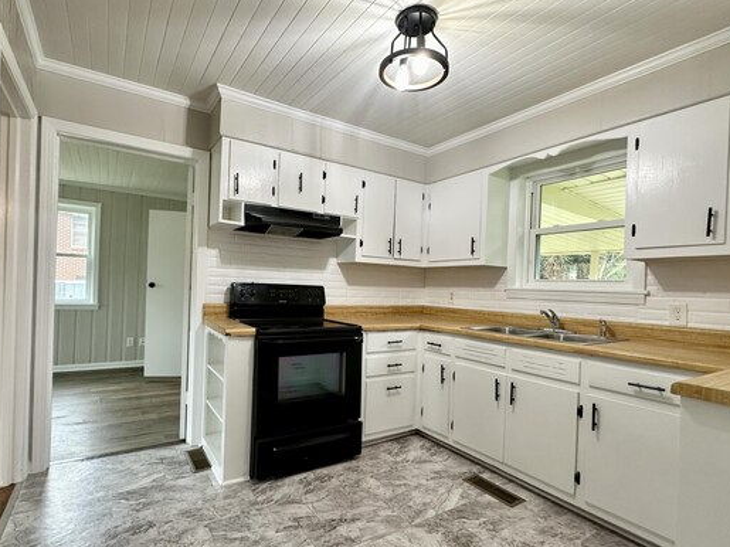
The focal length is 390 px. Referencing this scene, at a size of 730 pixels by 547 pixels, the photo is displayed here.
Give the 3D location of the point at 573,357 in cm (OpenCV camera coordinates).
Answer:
(107, 44, 208)

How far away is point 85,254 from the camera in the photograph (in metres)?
4.70

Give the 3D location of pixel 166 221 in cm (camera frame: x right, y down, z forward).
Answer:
(-234, -60, 448)

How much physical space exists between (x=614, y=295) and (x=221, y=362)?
245cm

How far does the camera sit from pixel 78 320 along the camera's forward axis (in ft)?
15.0

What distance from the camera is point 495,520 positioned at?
195 centimetres

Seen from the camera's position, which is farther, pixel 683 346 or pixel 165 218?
pixel 165 218

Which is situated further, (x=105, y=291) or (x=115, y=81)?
(x=105, y=291)

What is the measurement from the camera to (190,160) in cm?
275

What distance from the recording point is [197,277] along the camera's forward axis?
2.71 metres

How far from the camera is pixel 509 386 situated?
2357 mm

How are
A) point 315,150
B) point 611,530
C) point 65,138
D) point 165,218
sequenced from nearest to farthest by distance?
point 611,530 < point 65,138 < point 315,150 < point 165,218

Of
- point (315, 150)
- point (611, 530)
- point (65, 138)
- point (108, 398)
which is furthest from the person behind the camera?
point (108, 398)

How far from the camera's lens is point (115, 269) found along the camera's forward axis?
4.85 m

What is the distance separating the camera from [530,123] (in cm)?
289

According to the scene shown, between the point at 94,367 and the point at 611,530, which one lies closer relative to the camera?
the point at 611,530

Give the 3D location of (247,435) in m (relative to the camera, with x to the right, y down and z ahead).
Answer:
(-0.69, 0.94, 2.19)

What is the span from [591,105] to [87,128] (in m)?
3.13

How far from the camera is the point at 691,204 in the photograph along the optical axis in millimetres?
2075

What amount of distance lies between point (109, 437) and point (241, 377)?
1369mm

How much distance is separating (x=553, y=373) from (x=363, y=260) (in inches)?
63.9

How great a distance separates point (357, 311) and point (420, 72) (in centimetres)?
205

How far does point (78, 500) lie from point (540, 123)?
3593 mm
